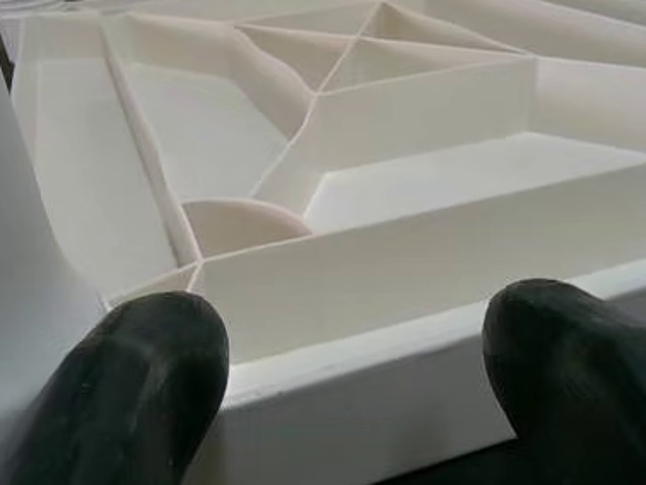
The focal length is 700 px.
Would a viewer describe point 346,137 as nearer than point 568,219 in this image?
No

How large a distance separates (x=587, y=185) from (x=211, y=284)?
0.090 metres

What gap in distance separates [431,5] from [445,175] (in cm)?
25.7

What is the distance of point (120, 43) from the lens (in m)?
0.431

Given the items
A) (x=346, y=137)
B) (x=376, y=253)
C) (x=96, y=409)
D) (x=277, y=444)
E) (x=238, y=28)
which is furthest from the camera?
(x=238, y=28)

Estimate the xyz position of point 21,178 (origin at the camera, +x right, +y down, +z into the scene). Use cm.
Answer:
(-4.0, -0.8, 9.0)

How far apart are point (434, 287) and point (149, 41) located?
321mm

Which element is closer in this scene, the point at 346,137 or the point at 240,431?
the point at 240,431

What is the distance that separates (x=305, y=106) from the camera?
0.892ft

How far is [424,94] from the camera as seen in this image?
26.9 cm

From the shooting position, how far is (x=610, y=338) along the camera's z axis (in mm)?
76

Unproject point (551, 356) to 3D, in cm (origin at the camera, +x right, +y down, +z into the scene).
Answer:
(2.7, 1.4, 8.3)

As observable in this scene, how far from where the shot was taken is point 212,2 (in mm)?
462

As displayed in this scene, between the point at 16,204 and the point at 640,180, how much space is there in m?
0.142

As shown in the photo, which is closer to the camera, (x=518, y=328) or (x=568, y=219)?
(x=518, y=328)

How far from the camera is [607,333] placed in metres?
0.077

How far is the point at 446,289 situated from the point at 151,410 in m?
0.100

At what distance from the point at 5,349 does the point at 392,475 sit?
7.7cm

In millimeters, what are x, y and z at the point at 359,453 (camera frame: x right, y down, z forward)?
(7, 39, 128)

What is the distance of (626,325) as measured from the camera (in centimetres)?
7.9

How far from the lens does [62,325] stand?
0.099 metres

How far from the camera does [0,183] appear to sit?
0.283 ft

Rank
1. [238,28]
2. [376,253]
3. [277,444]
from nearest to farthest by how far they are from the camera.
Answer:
1. [277,444]
2. [376,253]
3. [238,28]
